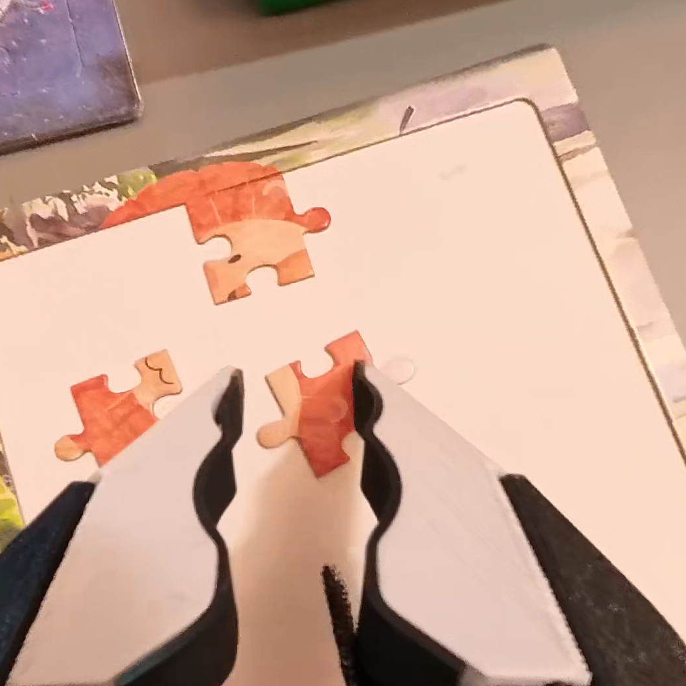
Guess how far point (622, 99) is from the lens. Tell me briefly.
In this image, the depth of point (622, 99) is roughly 0.192 m.

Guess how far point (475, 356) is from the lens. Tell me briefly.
In this image, the depth of point (475, 356) is roughly 0.164 m.

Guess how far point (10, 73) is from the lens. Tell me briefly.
In this image, the depth of point (10, 73) is roughly 0.173 m.

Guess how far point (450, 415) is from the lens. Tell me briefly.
In this image, the depth of point (450, 415) is roughly 0.158 m.

